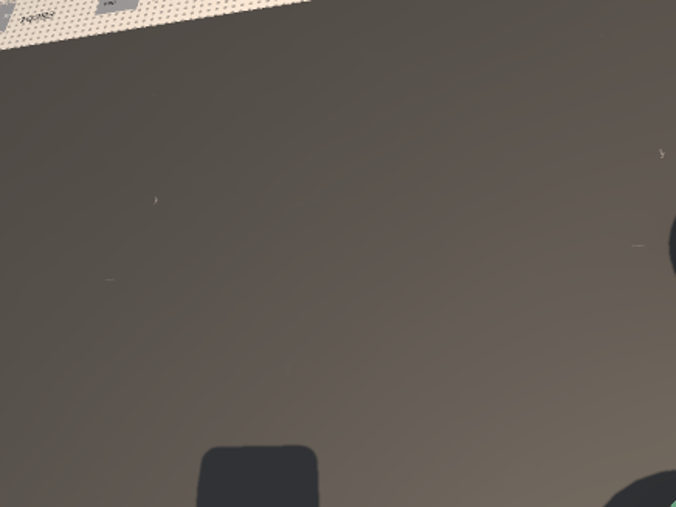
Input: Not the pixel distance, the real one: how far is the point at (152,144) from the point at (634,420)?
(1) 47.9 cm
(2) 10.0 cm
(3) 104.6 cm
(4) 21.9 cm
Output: 4
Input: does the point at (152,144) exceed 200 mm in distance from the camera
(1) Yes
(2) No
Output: 1
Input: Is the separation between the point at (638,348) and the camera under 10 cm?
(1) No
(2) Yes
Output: 1
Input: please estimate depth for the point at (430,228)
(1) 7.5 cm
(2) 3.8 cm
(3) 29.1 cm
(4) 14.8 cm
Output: 3
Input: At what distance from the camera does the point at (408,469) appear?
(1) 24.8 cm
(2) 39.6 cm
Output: 1
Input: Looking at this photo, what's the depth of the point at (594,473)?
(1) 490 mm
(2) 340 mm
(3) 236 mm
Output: 3
